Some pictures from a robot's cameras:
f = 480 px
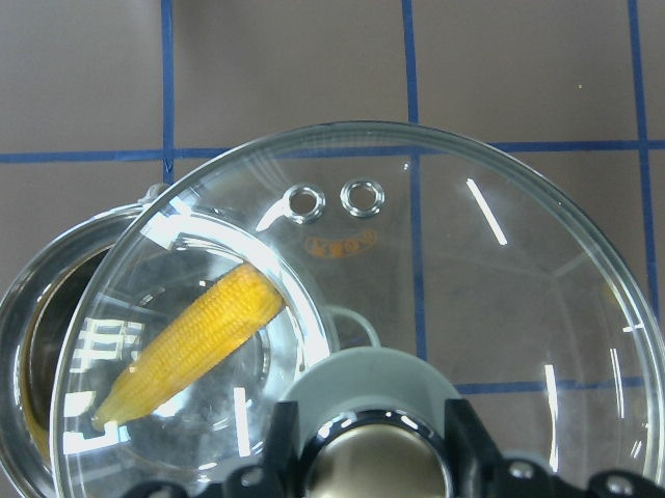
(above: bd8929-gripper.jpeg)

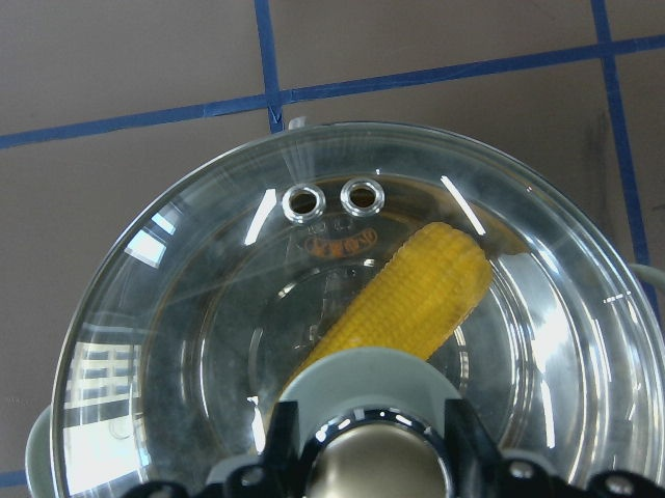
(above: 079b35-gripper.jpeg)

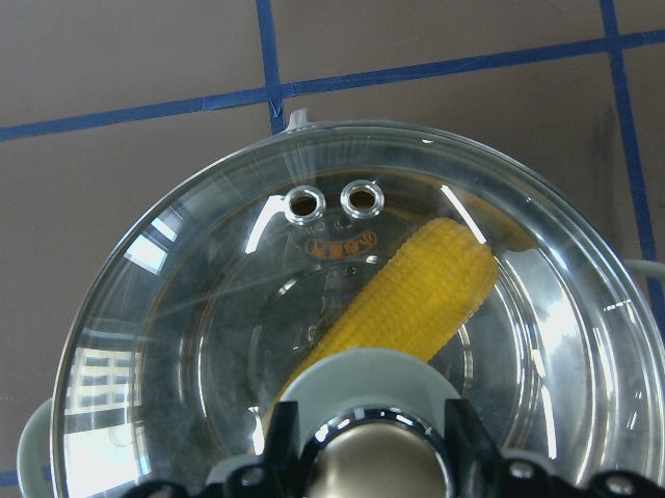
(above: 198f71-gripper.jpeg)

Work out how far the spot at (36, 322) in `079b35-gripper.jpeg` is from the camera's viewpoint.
I'd estimate 337 mm.

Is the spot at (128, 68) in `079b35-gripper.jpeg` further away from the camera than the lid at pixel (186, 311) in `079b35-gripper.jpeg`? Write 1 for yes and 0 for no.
1

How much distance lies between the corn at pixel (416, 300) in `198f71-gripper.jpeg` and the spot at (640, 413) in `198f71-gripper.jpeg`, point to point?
That's roughly 102 mm.

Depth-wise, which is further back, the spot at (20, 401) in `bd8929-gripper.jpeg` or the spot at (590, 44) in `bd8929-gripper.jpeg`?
The spot at (590, 44) in `bd8929-gripper.jpeg` is deeper.

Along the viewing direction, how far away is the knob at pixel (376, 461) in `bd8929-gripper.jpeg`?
Approximately 129 mm.

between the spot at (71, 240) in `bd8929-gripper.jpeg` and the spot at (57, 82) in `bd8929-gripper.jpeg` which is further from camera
The spot at (57, 82) in `bd8929-gripper.jpeg`, it's more distant.

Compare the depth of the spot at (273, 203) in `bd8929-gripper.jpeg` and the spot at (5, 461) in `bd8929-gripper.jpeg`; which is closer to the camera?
The spot at (273, 203) in `bd8929-gripper.jpeg` is closer.

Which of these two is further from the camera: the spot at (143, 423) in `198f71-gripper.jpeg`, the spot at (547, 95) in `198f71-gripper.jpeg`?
Looks like the spot at (547, 95) in `198f71-gripper.jpeg`.

